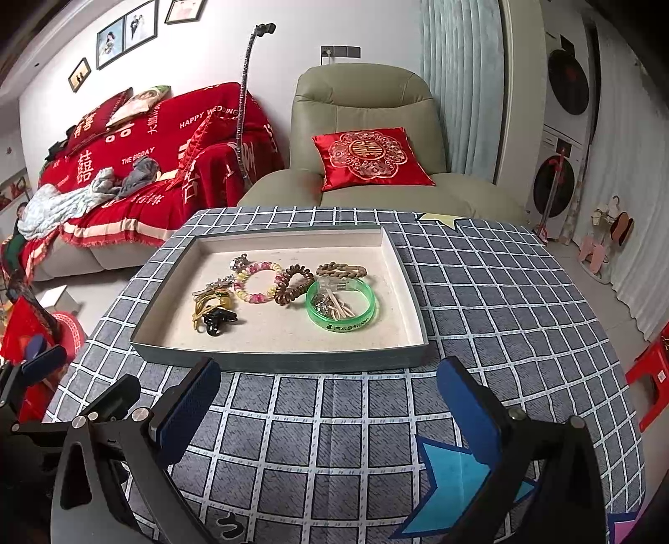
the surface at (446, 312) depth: 10.8 in.
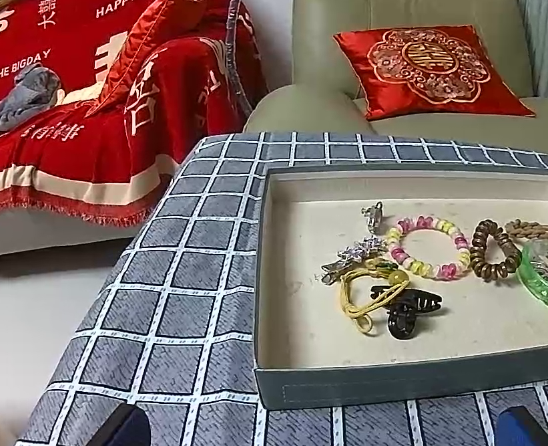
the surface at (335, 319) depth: 9.6 in.
